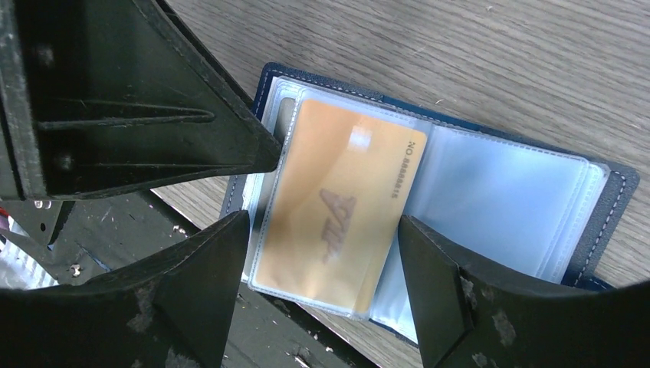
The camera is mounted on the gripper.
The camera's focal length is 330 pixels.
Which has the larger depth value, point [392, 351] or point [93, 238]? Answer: Point [93, 238].
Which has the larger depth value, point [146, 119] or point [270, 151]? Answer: Point [270, 151].
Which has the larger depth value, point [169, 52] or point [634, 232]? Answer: Point [634, 232].
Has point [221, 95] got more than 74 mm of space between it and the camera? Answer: Yes.
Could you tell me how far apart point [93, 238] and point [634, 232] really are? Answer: Approx. 299 mm.
